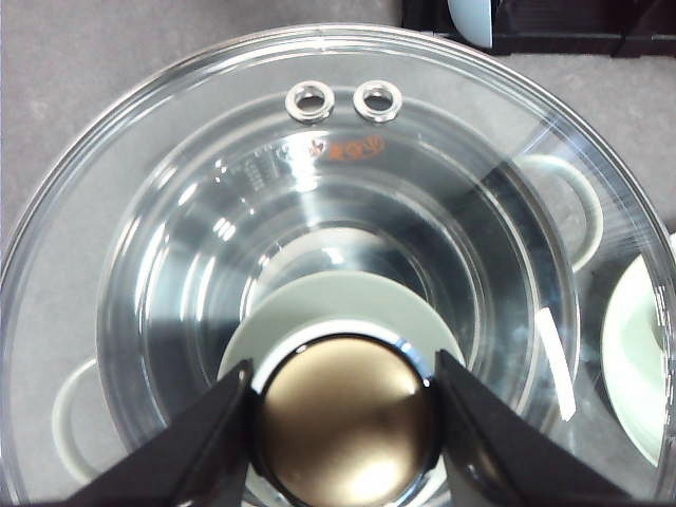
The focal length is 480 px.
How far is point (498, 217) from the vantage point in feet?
0.859

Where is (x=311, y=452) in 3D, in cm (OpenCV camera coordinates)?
(-0.9, 4.5, 10.8)

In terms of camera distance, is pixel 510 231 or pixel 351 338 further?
pixel 510 231

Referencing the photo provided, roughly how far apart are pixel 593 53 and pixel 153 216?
397mm

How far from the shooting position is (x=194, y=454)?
0.083 m

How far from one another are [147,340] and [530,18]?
15.49 inches

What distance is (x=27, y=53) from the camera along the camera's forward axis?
41.0 centimetres

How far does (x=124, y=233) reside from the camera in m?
0.202

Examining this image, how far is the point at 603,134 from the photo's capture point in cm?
41.2

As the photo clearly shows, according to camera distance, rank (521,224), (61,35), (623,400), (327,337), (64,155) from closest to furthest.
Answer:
(327,337) < (64,155) < (521,224) < (623,400) < (61,35)

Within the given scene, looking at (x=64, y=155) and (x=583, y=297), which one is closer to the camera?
(x=64, y=155)

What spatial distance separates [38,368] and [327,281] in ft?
1.131

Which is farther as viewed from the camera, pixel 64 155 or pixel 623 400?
pixel 623 400

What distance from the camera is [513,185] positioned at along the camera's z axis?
22.3cm

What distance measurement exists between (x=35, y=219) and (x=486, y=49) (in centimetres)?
36.1

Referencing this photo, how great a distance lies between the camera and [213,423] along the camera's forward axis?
0.304ft

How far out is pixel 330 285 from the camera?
0.132 meters

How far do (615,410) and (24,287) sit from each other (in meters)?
0.390

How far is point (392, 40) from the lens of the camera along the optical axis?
0.579ft

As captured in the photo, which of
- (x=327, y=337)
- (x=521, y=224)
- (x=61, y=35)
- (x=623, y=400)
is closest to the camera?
(x=327, y=337)

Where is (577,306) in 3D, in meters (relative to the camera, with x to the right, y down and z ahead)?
(0.112, 0.027, 0.240)

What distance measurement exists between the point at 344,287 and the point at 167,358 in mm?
169

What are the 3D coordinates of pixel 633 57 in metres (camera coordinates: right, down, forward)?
(0.247, -0.172, 0.423)
